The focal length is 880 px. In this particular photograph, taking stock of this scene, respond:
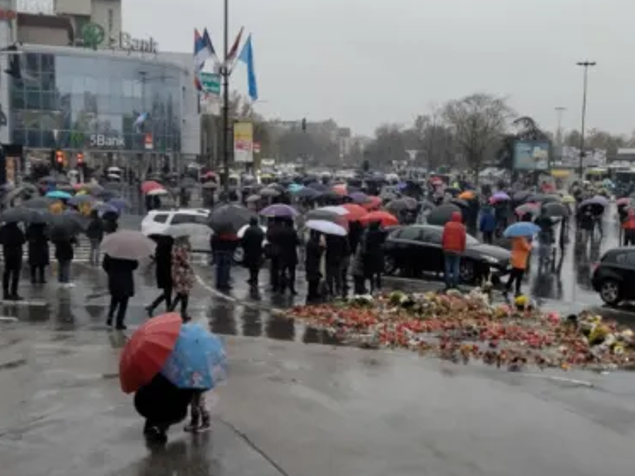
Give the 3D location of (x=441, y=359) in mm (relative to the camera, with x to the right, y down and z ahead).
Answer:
(1841, 1806, 12997)

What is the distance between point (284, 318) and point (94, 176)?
148 feet

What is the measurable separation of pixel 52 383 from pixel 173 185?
5044cm

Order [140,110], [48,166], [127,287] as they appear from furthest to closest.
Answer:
[140,110]
[48,166]
[127,287]

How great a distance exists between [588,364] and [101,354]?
278 inches

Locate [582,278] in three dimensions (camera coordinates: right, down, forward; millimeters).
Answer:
(7292, 1128, 23673)

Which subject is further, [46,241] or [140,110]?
[140,110]

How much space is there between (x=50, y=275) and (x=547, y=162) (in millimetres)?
55434

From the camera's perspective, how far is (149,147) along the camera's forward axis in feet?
262

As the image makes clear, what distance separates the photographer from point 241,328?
15485 millimetres

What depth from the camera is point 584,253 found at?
29.5 metres

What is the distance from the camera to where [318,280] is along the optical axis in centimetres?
1874

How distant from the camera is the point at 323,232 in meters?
18.5

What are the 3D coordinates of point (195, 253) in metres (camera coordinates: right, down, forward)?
(-3.66, 0.47, 27.18)

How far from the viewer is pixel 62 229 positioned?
766 inches

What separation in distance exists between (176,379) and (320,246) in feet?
34.9

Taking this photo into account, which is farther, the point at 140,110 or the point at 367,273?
the point at 140,110

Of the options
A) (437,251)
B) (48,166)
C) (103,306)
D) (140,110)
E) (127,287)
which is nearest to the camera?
(127,287)

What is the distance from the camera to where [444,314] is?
15.7m

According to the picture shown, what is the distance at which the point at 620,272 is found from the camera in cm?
1842

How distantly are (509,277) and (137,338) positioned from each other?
44.8 feet

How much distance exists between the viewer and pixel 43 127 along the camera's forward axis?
76331mm

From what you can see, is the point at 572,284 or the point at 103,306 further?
the point at 572,284
